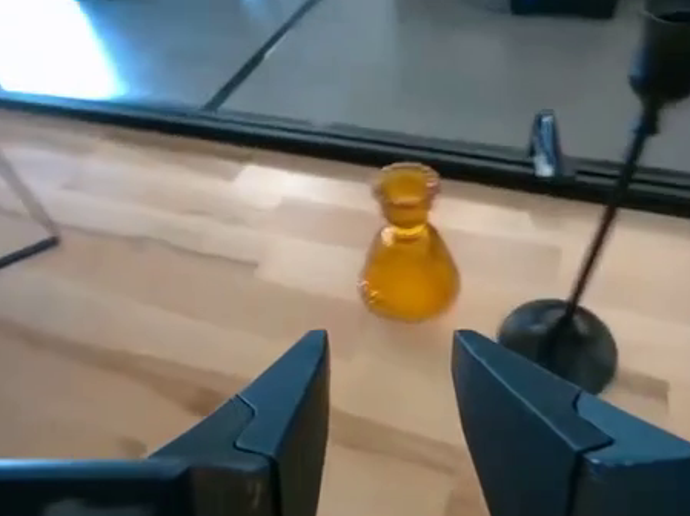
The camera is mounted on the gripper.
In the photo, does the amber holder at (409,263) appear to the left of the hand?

nope

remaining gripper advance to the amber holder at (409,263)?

Roughly 7.9 in ahead of the tips.

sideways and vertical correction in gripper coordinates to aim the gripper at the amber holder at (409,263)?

Shift 0.9 in to the right and 1.8 in down.

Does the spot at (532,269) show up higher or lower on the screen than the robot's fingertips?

In the picture, the spot at (532,269) appears higher than the robot's fingertips.

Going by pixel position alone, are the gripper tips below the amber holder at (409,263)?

Yep.

